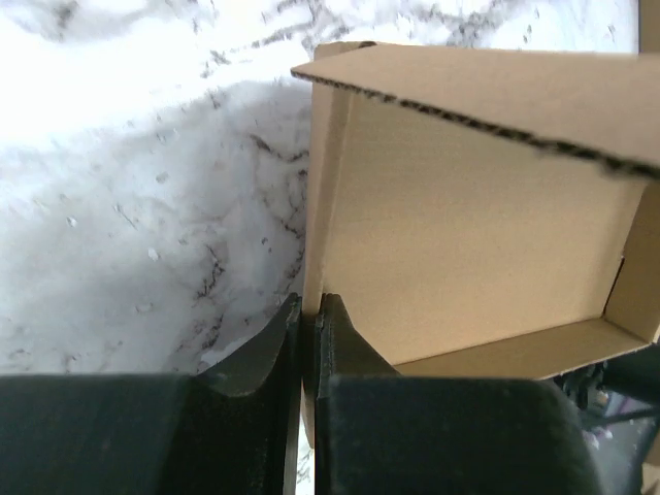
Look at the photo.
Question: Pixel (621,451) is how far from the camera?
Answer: ~0.562 m

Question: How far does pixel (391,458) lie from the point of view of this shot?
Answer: ~0.030 m

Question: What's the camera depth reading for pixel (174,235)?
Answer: ~0.129 m

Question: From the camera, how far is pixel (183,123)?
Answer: ~0.125 m

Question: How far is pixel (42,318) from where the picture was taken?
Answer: ~0.110 m

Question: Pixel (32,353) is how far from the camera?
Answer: ~0.110 m

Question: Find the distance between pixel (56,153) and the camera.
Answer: ~0.106 m

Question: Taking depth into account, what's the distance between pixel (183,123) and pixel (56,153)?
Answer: ~0.036 m

